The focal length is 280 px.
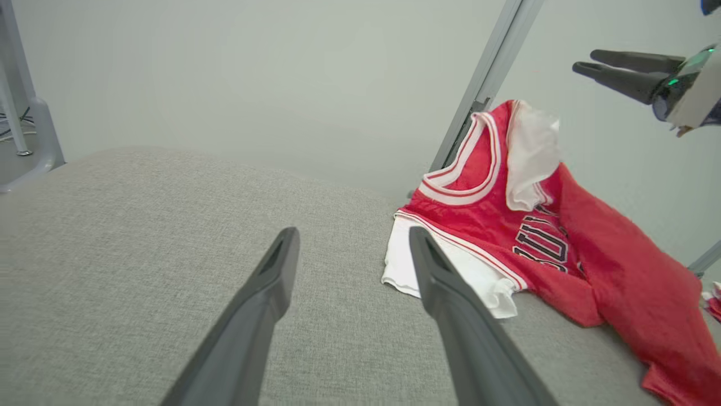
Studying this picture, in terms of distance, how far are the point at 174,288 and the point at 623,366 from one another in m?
0.372

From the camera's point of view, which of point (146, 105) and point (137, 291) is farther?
point (146, 105)

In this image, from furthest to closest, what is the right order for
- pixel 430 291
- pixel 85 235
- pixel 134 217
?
pixel 134 217
pixel 85 235
pixel 430 291

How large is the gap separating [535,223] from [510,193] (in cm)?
4.9

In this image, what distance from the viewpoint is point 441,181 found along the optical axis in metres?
0.341

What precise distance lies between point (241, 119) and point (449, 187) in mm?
533

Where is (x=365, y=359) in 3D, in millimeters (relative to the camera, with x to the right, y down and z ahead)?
(3, 94, 181)

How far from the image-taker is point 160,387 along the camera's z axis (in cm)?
14.1

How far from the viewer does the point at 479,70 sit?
595 millimetres

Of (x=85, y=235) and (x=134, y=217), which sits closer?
(x=85, y=235)

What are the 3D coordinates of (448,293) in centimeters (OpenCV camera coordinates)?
(2.3, 2.0, 7.3)

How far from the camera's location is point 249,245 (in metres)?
0.240

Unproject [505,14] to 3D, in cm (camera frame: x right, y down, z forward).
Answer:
(28.9, -40.2, 53.6)

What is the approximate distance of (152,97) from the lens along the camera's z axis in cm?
61.7

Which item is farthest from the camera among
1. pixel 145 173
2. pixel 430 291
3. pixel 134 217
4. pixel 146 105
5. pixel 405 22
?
pixel 146 105

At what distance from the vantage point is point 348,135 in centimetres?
67.6

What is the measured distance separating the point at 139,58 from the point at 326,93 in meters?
0.405

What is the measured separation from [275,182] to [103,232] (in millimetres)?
179

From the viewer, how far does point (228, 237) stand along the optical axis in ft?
0.794

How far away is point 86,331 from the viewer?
15.3cm

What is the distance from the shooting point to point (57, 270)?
0.179 meters

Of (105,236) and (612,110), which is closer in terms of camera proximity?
(105,236)

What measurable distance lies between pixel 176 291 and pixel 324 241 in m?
0.125
